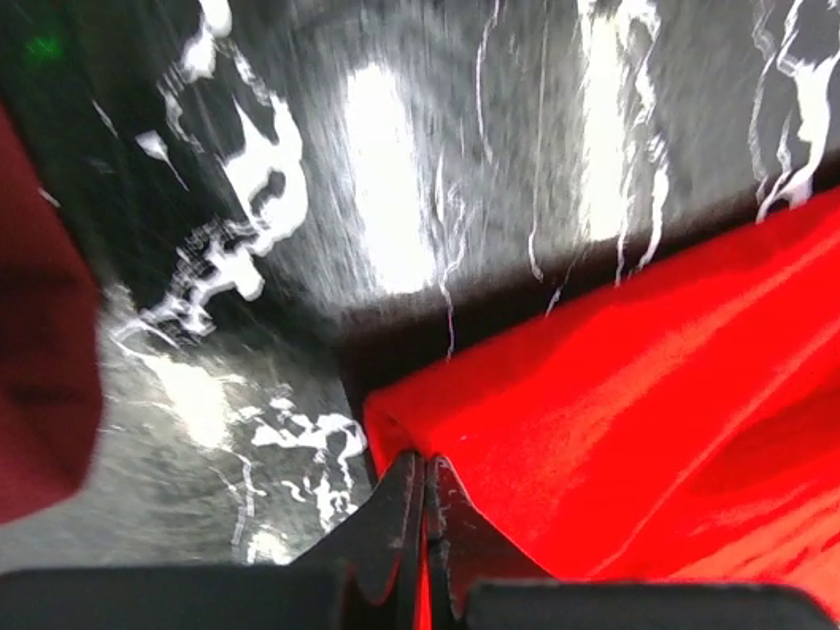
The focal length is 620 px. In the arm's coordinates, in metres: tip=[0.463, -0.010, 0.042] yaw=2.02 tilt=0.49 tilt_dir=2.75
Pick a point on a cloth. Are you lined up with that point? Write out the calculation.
Cloth: at (10, 292)
Going straight down, the gripper lands at: (409, 440)
Gap right in the picture ≈ -0.077 m
Gap up in the picture ≈ 0.047 m
Picture right, in the arm's axes = (cos(yaw), sin(yaw)) = (cos(2.02), sin(2.02)) = (-0.434, 0.901)
Picture up, in the arm's axes = (-sin(yaw), cos(yaw)) = (-0.901, -0.434)
Move = gap right · picture right + gap up · picture up = -0.077 · (-0.434, 0.901) + 0.047 · (-0.901, -0.434) = (-0.009, -0.090) m
New position = tip + move = (0.463, -0.010) + (-0.009, -0.090) = (0.454, -0.100) m
Length of the move = √((-0.009)² + (-0.090)²) = 0.090 m
Lined up (within 0.02 m)? 0.090 ≥ 0.02, so no
